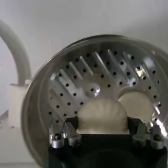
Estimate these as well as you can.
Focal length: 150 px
(1) Is the baozi at (102, 114) or is the perforated tray at (85, 73) the farther one from the camera?
[A] the baozi
[B] the perforated tray
Solution: [B] the perforated tray
(2) what depth is the spot at pixel (147, 97) at
[A] 547 mm
[B] 295 mm
Solution: [B] 295 mm
(3) How far is the spot at pixel (79, 92) from where the picture was taken?
[A] 309 mm
[B] 79 mm
[C] 611 mm
[D] 156 mm
Solution: [A] 309 mm
(4) Which is nearest the camera out of the spot at pixel (2, 126) and the spot at pixel (97, 87)?
[A] the spot at pixel (2, 126)
[B] the spot at pixel (97, 87)
Solution: [B] the spot at pixel (97, 87)
(5) Would the spot at pixel (152, 92) be more than 610 mm from the camera in this shot?
[A] No
[B] Yes
Solution: [A] No
